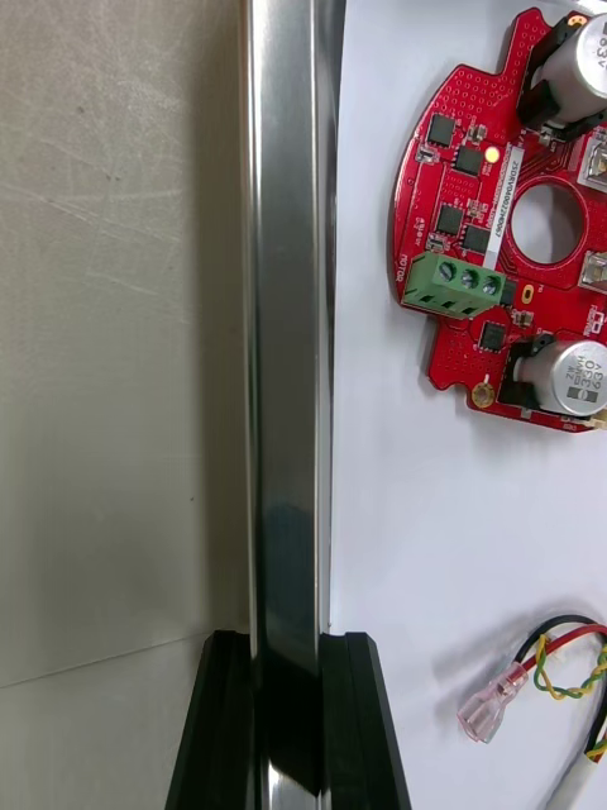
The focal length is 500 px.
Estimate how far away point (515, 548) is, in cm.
13.4
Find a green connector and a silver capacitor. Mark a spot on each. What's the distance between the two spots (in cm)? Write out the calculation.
Green connector: pixel (433, 282), depth ≈ 10.1 cm
Silver capacitor: pixel (568, 377), depth ≈ 10.4 cm
Offset in the image plane ≈ 3.5 cm
Depth offset = 10.4 - 10.1 = 0.3 cm
Distance = √(offset in the image plane² + depth offset²) = √(3.5² + 0.3²) = 3.5 cm
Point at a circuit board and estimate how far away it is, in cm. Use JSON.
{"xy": [441, 184], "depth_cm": 11.1}
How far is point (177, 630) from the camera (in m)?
0.108
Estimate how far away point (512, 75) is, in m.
0.111
